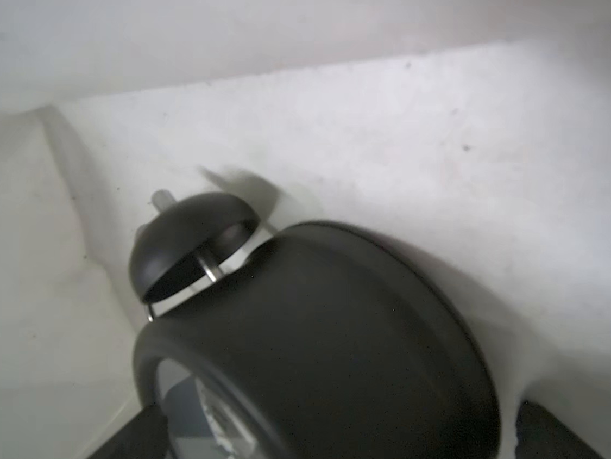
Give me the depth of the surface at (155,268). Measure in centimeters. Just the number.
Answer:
10.6
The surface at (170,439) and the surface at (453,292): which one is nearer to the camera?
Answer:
surface at (453,292)
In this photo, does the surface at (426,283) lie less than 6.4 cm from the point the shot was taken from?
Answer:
no
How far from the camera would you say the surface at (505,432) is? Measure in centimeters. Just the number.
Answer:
9.8
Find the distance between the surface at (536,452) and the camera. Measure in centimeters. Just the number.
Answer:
8.0
